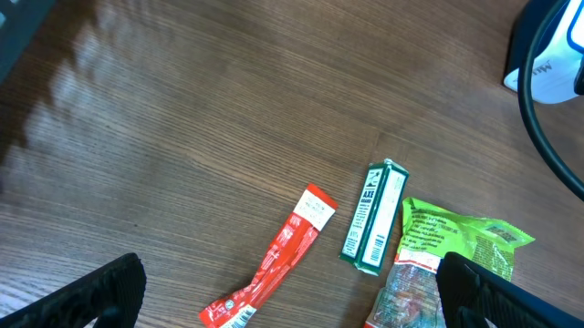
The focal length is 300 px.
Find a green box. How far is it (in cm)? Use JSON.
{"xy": [363, 251], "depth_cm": 24.8}
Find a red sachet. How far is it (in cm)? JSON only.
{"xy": [230, 311], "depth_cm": 23.6}
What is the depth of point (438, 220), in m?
0.270
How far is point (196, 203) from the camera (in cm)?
24.9
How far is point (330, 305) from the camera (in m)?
0.270
